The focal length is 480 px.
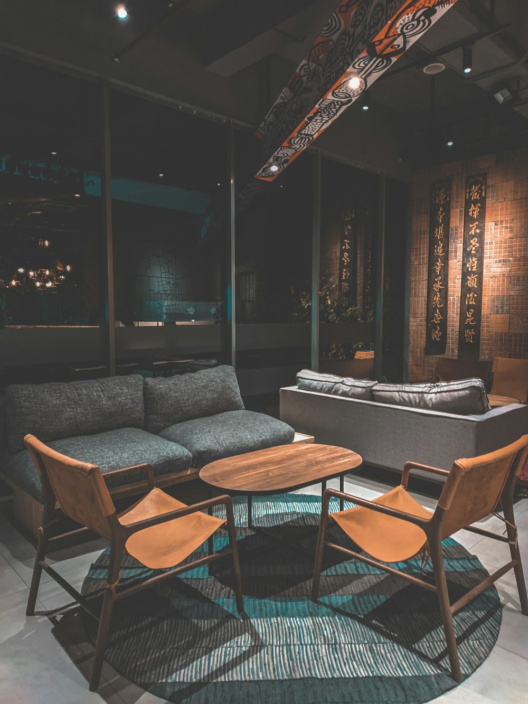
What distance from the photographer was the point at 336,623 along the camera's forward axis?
6.98ft

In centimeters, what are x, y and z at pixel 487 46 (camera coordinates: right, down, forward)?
(197, -269, 420)

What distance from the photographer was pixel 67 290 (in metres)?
3.78

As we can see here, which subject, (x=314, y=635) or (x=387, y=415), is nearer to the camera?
(x=314, y=635)

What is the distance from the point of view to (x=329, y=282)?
6227 millimetres

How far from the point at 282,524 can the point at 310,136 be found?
331cm

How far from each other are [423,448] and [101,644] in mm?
2544

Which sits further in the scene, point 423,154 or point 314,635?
point 423,154

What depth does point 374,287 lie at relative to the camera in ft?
22.2

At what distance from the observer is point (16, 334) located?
3.52 m

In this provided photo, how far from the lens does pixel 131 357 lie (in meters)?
4.22

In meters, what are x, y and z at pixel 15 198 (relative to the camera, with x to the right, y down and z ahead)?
(-1.80, -1.11, 3.46)

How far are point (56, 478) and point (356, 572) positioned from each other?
162cm

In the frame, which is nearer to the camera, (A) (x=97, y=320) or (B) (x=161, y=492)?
(B) (x=161, y=492)

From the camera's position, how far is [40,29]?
3514mm

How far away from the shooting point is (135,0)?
390 cm

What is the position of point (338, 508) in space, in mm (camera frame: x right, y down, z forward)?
(529, 1107, 3379)

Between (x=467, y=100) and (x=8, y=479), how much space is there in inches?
267

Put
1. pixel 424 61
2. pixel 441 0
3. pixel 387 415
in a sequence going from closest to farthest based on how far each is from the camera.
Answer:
1. pixel 441 0
2. pixel 387 415
3. pixel 424 61

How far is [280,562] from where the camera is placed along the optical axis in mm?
2668

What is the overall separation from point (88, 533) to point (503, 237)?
19.9 ft

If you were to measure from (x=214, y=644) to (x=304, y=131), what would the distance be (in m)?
3.89

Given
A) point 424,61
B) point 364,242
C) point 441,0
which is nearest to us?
point 441,0
